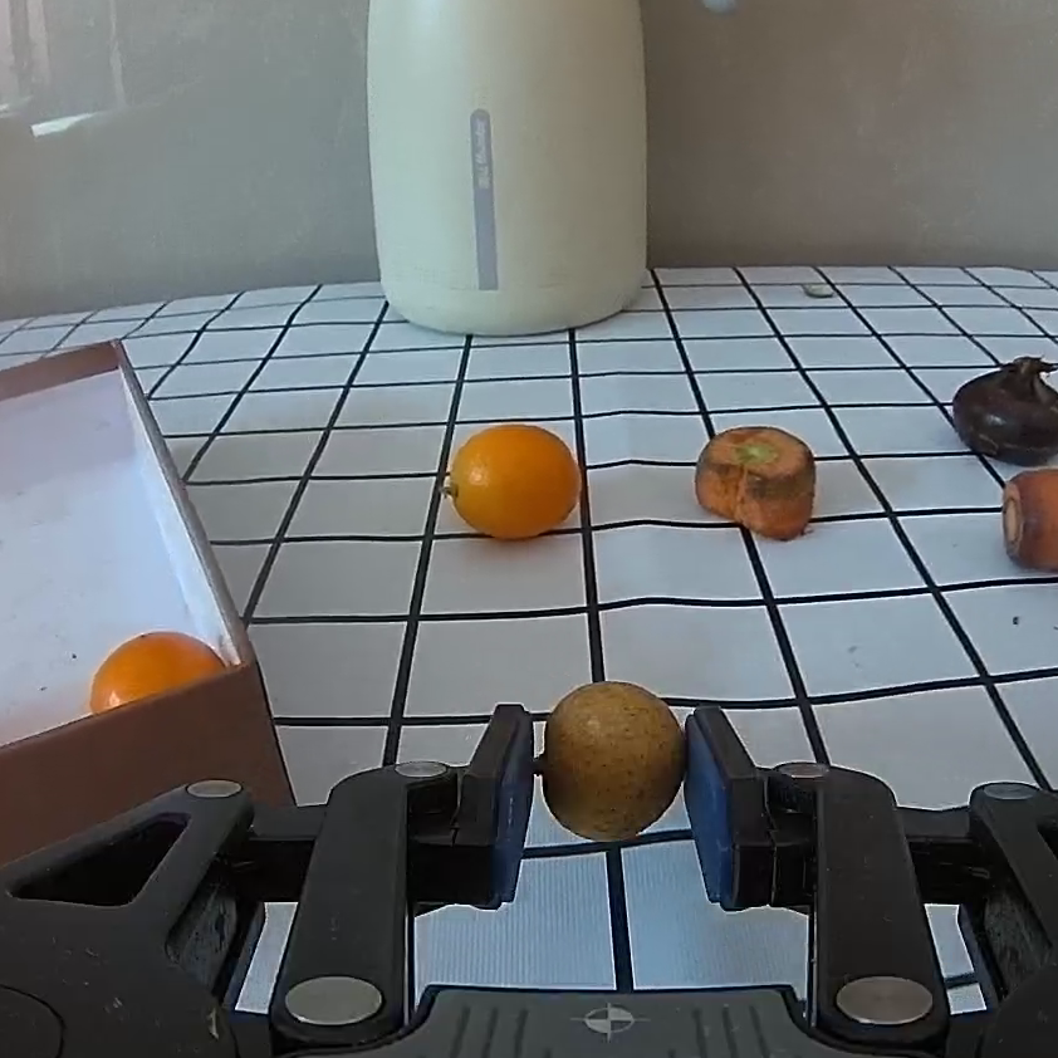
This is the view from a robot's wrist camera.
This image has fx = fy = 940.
Query: Suppose a straight sweep across the picture passes the carrot stub and then the cream thermos jug. Does it end on the right or left side?
Result: Left
Query: If this image were mirrored left-to-right, would the carrot stub then be to the right or left of the loose orange near (515, 481)?
Result: Left
Query: If a sonar at the camera pinged, whose echo would come back first, the small brownish-yellow fruit near (613, 777) or the carrot stub?
Result: The small brownish-yellow fruit
Query: Trimming the picture strip by strip from its top, does the loose orange near (515, 481) survive longer than the cream thermos jug?
Result: Yes
Query: When swapping the dark purple fruit near (1012, 412) and the cream thermos jug, which object travels toward the right of the frame: the cream thermos jug or the dark purple fruit near (1012, 412)?
Result: The cream thermos jug
Query: If the dark purple fruit near (1012, 412) were moved slightly leftward in the frame, would it get farther from the small brownish-yellow fruit near (613, 777) in the image?
Result: No
